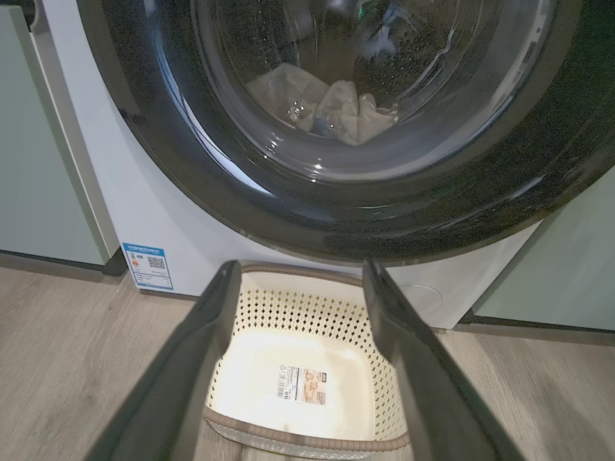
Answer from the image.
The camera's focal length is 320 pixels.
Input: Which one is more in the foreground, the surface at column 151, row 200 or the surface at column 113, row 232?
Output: surface at column 151, row 200
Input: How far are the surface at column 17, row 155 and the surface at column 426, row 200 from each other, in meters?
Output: 0.518
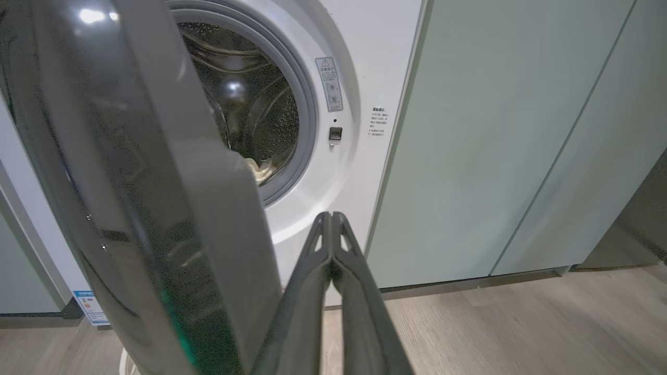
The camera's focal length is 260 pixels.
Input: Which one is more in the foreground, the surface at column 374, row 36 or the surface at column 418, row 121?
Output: surface at column 374, row 36
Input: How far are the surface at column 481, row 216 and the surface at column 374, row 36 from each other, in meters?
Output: 0.479
